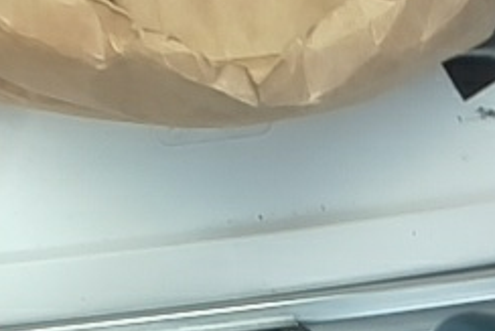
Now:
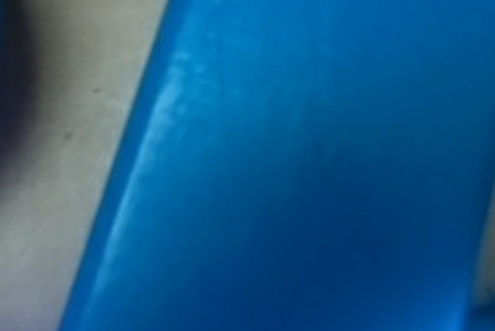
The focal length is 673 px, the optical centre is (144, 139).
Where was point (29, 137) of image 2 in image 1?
out of view
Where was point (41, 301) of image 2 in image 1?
out of view
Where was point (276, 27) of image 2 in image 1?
out of view
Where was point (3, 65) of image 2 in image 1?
out of view
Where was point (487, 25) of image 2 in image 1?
out of view
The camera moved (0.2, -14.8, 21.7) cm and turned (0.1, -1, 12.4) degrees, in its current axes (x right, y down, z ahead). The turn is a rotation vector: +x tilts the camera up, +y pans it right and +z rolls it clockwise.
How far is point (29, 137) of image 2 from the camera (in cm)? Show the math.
Same point in image 1: out of view, so can't triangulate
Depth ≈ 7.0 cm
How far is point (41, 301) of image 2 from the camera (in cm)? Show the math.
Same point in image 1: out of view, so can't triangulate
Depth ≈ 6.8 cm
